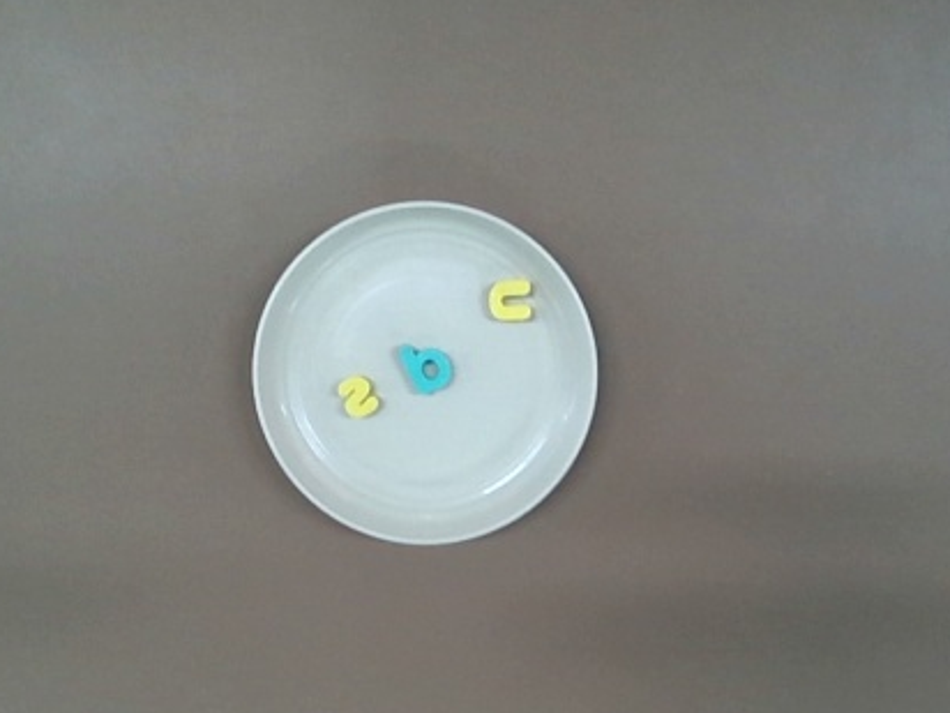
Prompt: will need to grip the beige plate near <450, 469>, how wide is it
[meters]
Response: 0.200

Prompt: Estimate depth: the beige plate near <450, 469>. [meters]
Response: 0.545

